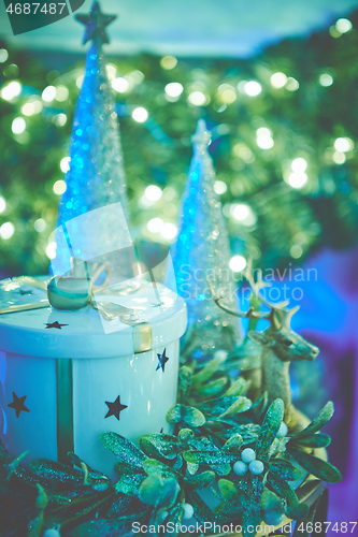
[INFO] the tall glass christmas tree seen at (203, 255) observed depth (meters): 0.429
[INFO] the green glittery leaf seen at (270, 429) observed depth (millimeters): 343
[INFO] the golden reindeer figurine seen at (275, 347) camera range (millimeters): 399
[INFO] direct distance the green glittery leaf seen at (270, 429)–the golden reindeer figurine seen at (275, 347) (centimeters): 7.1
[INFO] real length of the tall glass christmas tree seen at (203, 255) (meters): 0.173
